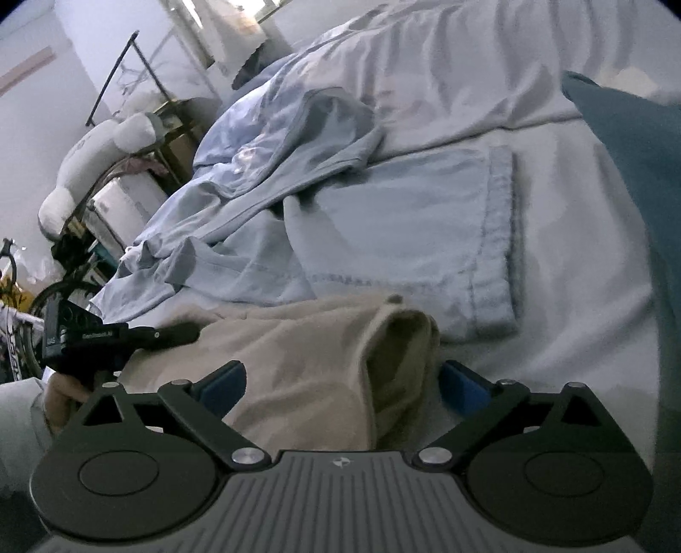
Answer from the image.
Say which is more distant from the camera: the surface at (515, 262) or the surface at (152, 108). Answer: the surface at (152, 108)
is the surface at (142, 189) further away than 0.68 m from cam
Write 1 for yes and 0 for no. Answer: 1
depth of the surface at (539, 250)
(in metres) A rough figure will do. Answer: about 0.16 m
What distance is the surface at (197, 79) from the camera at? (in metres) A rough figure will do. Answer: about 1.26 m
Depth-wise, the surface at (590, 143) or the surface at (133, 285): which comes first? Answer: the surface at (590, 143)
